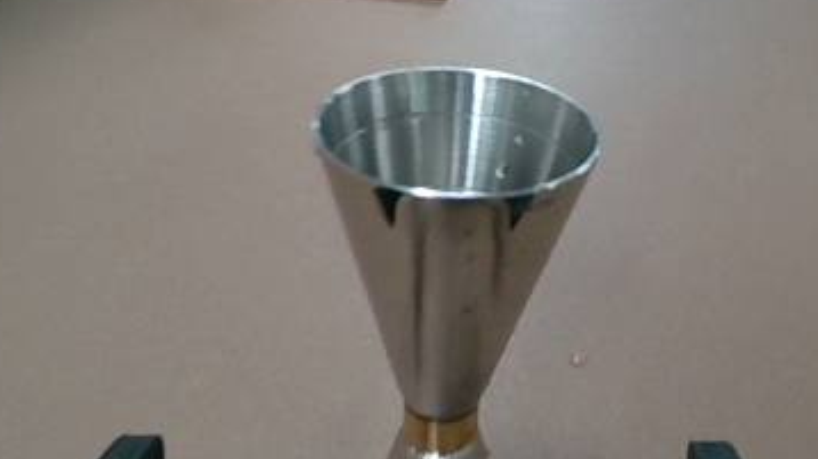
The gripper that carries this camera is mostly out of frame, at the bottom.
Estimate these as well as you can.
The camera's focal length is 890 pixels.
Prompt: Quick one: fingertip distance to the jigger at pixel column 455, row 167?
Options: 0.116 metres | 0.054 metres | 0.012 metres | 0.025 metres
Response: 0.054 metres

